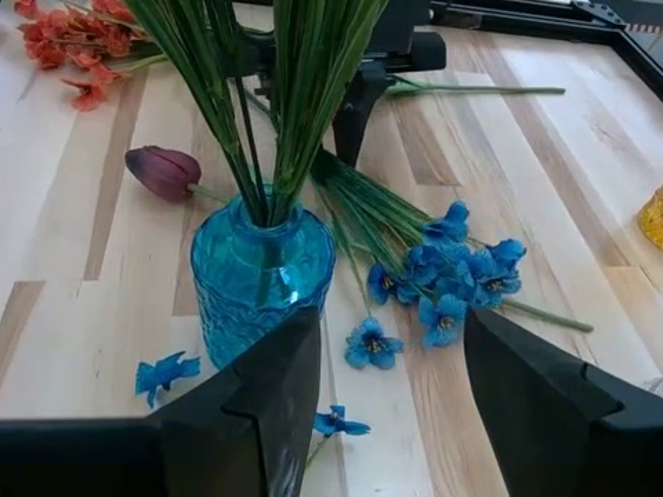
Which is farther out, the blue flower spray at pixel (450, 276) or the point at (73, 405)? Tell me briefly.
It would be the blue flower spray at pixel (450, 276).
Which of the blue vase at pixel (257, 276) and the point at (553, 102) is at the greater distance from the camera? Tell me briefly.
It's the point at (553, 102).
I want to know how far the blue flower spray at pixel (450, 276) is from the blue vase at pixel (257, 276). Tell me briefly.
Around 14.2 centimetres.
